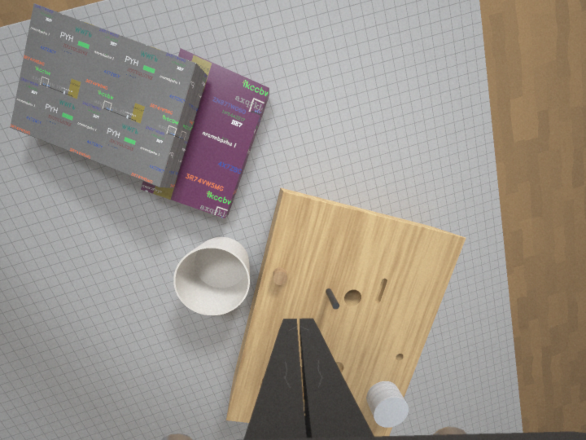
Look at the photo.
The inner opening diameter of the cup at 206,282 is 5.9 centimetres.
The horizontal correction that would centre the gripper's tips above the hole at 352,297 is 8.6 centimetres.
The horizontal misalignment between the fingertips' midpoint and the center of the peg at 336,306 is 6.5 centimetres.
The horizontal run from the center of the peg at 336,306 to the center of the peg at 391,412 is 12.6 centimetres.
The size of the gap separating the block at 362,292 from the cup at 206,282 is 0.8 centimetres.
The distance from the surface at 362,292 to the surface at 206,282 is 15.1 centimetres.
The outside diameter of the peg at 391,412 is 3.3 centimetres.
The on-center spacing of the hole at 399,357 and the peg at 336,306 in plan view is 10.0 centimetres.
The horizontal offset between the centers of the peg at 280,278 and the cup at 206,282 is 5.6 centimetres.
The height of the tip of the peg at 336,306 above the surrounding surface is 2.3 centimetres.
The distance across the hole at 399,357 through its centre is 0.8 centimetres.
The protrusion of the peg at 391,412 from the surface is 1.7 centimetres.
